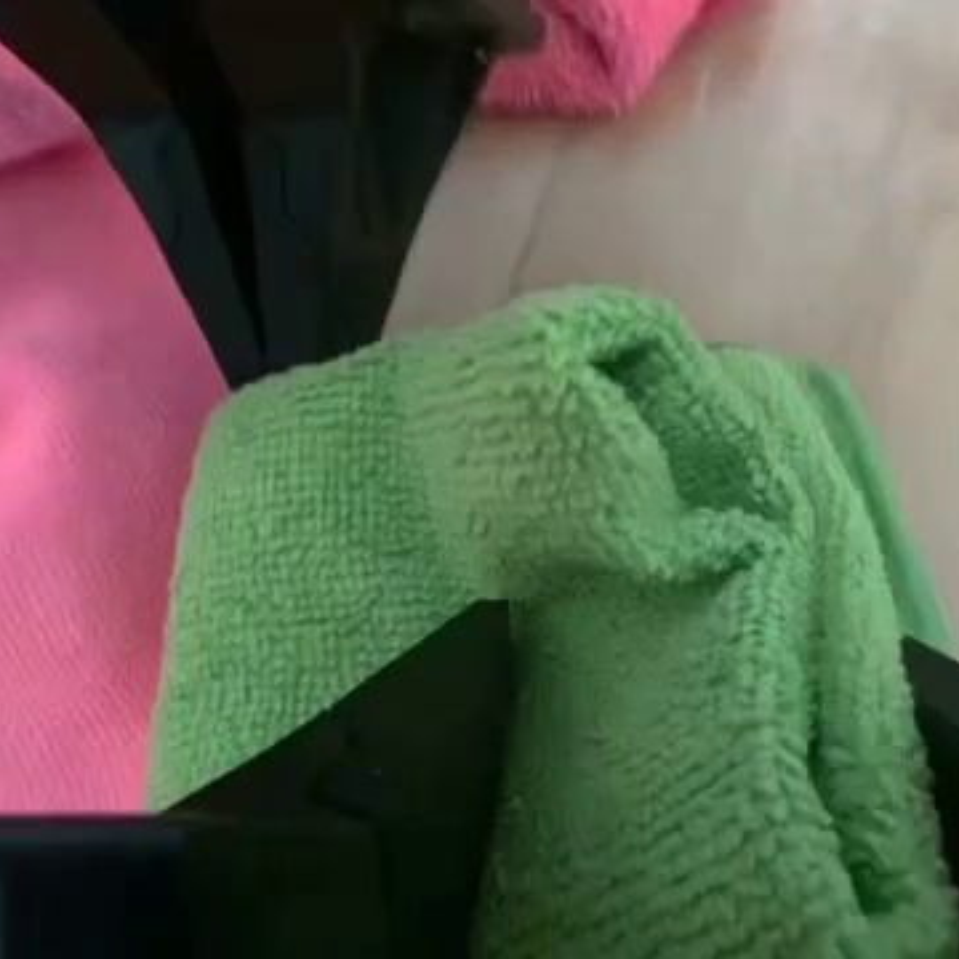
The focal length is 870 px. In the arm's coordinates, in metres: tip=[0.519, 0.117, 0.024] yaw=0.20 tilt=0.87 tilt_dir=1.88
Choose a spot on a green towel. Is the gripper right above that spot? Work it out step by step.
Green towel: at (648, 614)
Where the gripper would land: (669, 631)
Offset right in the image ≈ -0.002 m
Offset up in the image ≈ -0.005 m
Image right, in the arm's axes = (cos(yaw), sin(yaw)) = (cos(0.20), sin(0.20)) = (0.980, 0.199)
Image up, in the arm's axes = (-sin(yaw), cos(yaw)) = (-0.199, 0.980)
Move = offset right × image right + offset up × image up = -0.002 × (0.980, 0.199) + (-0.005) × (-0.199, 0.980) = (-0.001, -0.005) m
Goal = tip + move = (0.519, 0.117) + (-0.001, -0.005) = (0.518, 0.112) m
Distance to move = √((-0.001)² + (-0.005)²) = 0.005 m
Lined up (within 0.02 m)? 0.005 < 0.02, so yes
